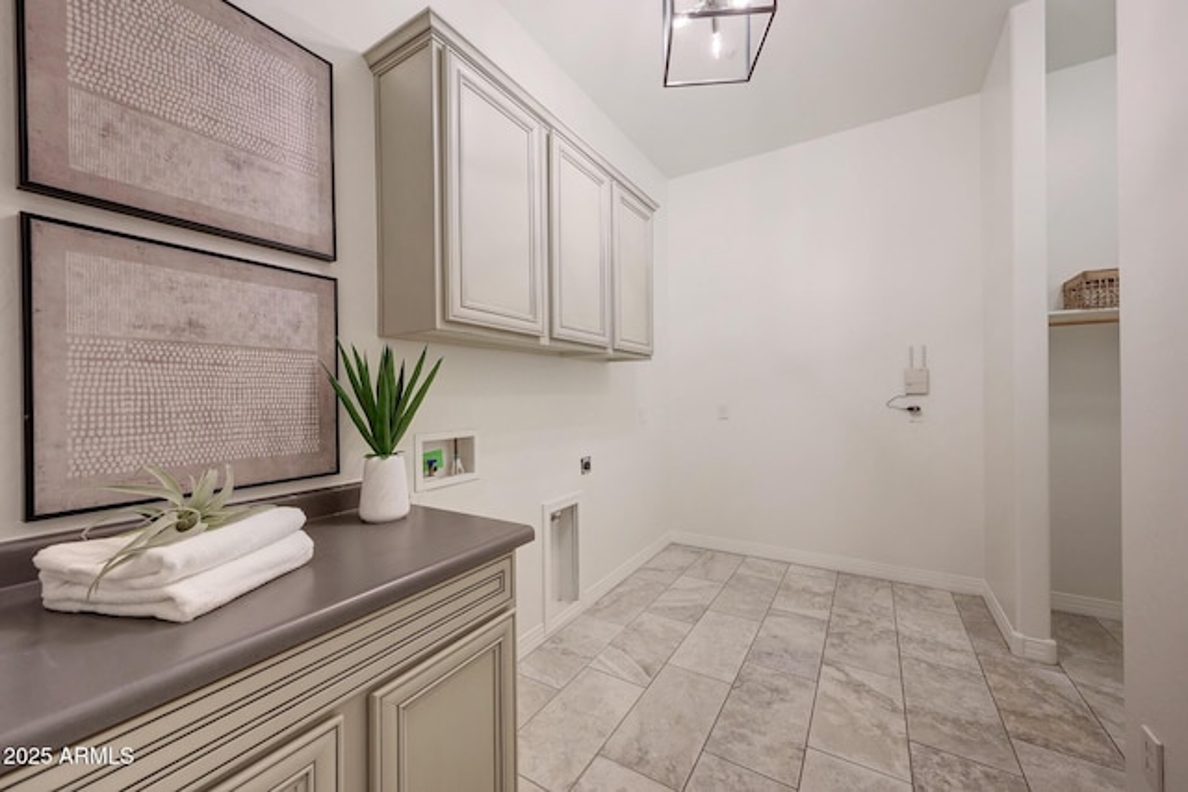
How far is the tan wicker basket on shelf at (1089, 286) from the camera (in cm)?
198.3
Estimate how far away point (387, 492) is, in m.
1.188
